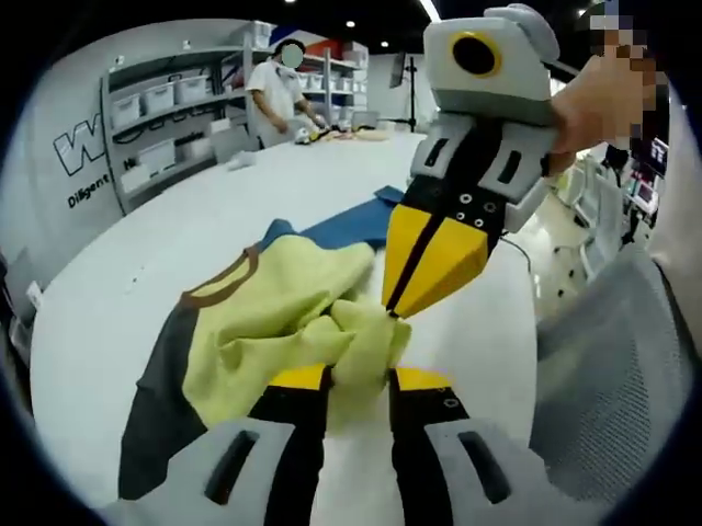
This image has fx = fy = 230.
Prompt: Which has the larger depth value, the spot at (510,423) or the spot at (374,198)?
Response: spot at (374,198)

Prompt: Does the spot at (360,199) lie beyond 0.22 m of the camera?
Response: yes

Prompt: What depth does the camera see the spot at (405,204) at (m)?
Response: 0.113

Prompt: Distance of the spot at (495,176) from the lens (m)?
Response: 0.092

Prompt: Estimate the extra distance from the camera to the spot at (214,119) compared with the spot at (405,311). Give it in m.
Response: 1.999

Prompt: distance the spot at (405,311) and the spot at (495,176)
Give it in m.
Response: 0.078

